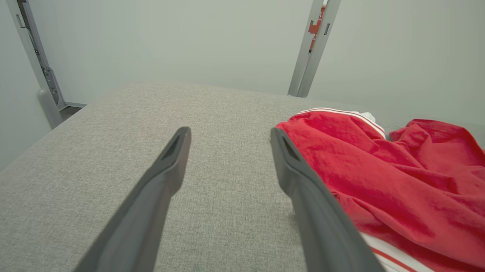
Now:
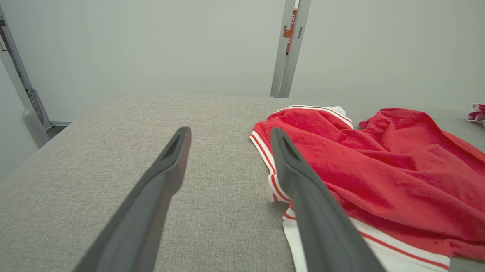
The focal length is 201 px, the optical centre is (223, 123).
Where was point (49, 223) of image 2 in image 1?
[55, 214]
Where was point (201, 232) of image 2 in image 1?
[216, 241]
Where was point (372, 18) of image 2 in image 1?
[407, 20]
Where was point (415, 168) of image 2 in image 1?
[456, 191]
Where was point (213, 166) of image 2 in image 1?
[231, 167]
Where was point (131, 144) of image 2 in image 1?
[145, 135]
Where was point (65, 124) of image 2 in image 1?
[80, 105]
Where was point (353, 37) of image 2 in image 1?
[384, 38]
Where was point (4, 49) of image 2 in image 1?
[23, 26]
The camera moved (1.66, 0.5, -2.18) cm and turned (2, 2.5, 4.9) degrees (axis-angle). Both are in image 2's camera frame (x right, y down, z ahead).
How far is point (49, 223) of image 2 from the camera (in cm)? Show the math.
Match in image 1: (55, 214)
Lens distortion: too large to triangulate
Estimated depth ~ 19.8 cm
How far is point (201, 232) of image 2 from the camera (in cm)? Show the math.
Match in image 1: (216, 241)
Lens distortion: small
Corrected for the turn = (216, 241) rotated by (-2, -2.5, -4.9) degrees = (218, 251)
Disparity in y = 251 - 232 = 19 px
Pixels from centre = 251 - 123 = 128 px
Depth = (focal length * move down - pixels from centre * move ahead) / disparity = (201 * 0.5 - 128 * (-2.18)) / 19 = (100.5 - (-279.04)) / 19 = 379.54 / 19 = 20.0 cm
